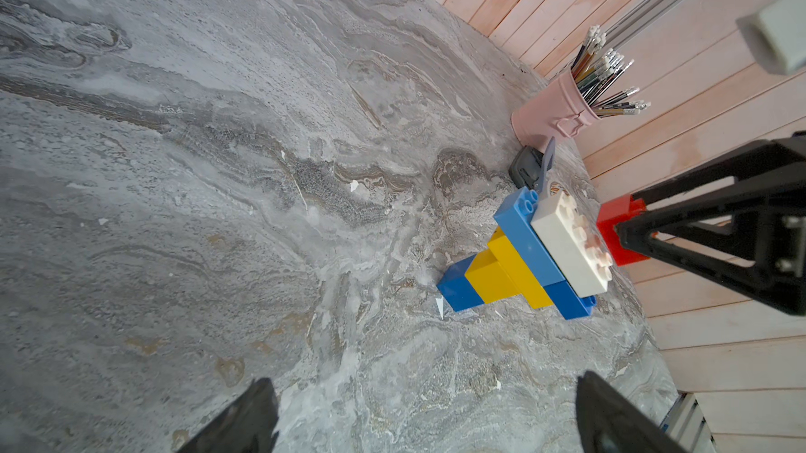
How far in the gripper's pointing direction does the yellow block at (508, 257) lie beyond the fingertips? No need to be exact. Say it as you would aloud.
one hundred twenty-seven millimetres
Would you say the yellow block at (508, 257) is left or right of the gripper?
right
